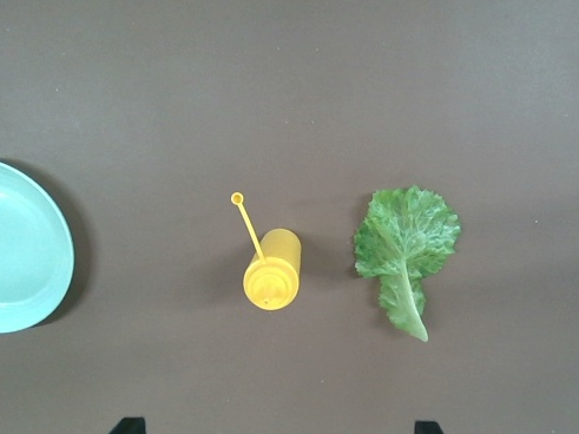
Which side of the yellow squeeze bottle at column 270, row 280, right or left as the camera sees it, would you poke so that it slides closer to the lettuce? left
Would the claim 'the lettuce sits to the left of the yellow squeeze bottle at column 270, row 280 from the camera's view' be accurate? no
